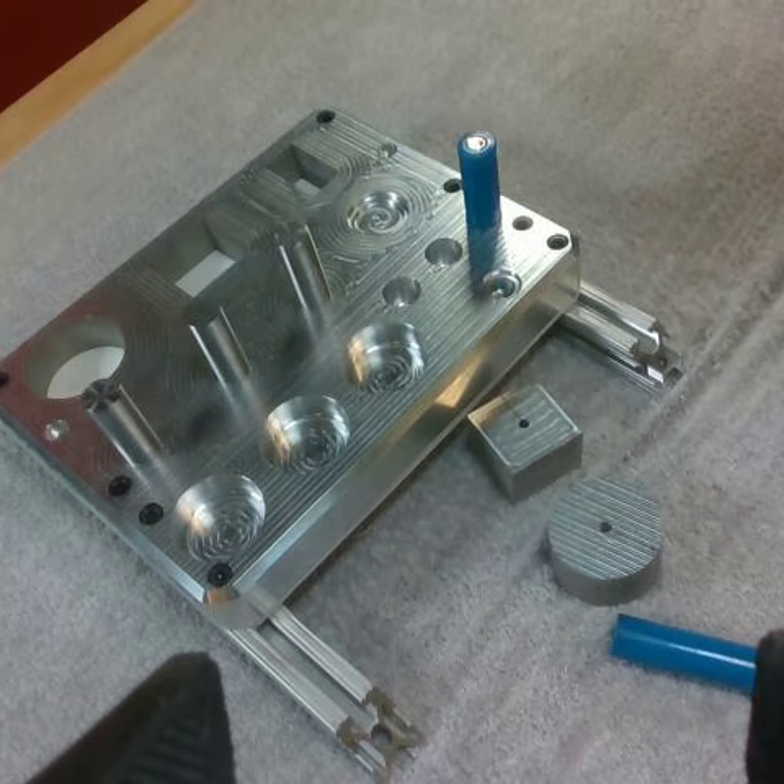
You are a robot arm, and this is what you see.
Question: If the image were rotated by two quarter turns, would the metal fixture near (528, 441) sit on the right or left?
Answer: Left.

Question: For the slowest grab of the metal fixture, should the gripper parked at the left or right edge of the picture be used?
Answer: Left.

